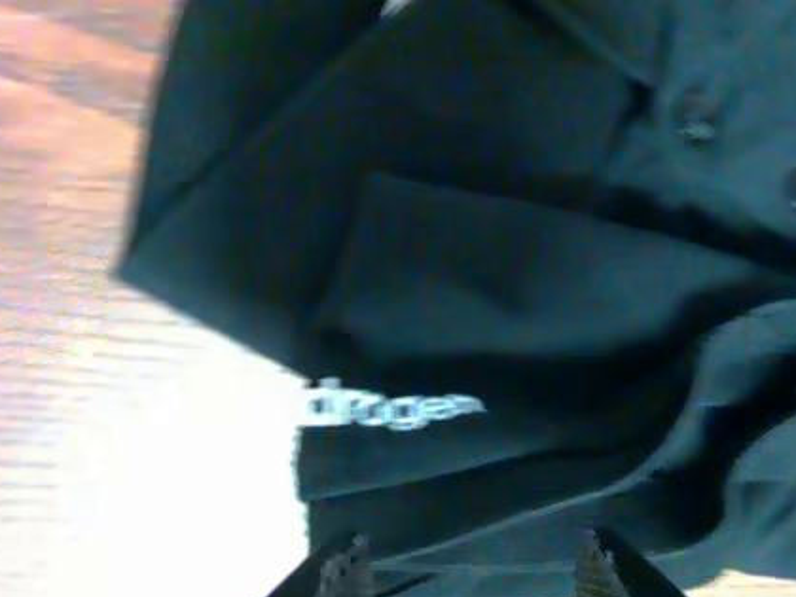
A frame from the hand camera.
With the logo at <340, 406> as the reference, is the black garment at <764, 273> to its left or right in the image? Right.
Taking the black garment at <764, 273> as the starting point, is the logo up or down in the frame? Down.
